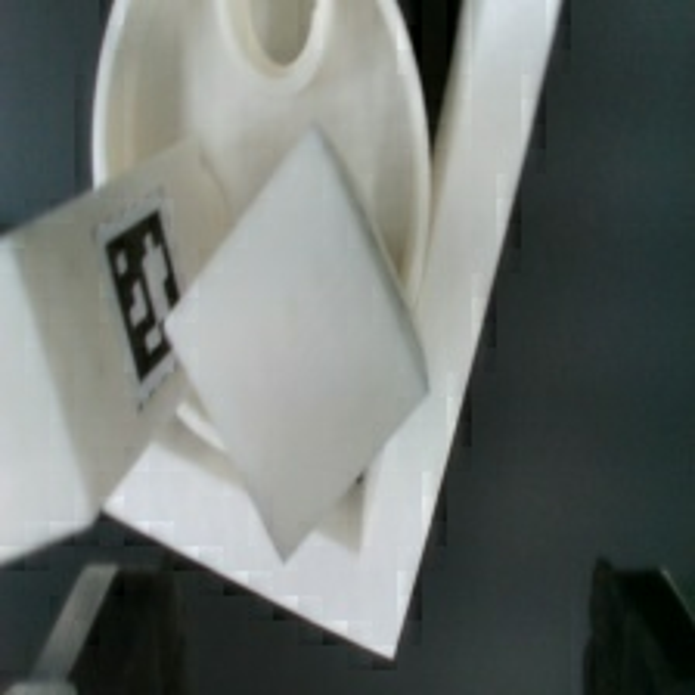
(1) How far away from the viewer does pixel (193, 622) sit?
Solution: I'd say 0.213 m.
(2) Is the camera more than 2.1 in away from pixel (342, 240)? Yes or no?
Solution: Yes.
